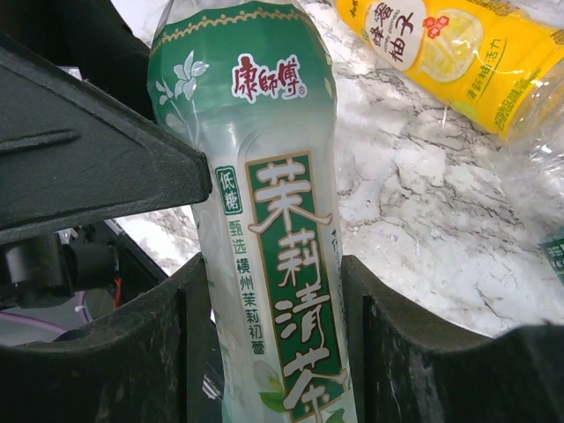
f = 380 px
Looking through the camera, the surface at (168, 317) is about 8.8 centimeters away.
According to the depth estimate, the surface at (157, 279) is 48.0 centimeters from the camera.
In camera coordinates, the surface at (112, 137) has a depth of 10.1 centimeters.
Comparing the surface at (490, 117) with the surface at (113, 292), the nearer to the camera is the surface at (490, 117).
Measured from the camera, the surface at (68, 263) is 46.2 centimeters away.
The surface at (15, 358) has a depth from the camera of 4.3 centimeters.
